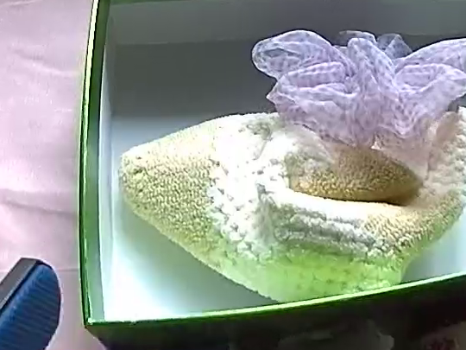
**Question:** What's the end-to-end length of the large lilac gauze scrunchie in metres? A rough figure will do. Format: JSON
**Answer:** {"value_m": 0.09}

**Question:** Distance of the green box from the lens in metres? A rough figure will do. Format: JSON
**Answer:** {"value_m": 0.33}

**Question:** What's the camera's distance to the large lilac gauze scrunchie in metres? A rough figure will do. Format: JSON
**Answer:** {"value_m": 0.24}

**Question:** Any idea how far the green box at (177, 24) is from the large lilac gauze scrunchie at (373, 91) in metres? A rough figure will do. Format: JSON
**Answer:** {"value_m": 0.15}

